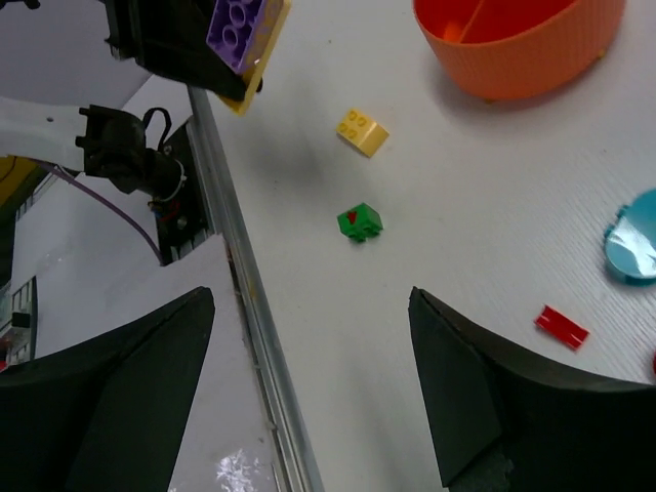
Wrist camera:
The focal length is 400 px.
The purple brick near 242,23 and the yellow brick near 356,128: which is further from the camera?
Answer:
The yellow brick
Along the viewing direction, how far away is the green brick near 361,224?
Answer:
Around 38.1 cm
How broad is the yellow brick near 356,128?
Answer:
Around 3.2 cm
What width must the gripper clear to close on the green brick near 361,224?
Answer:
Around 4.0 cm
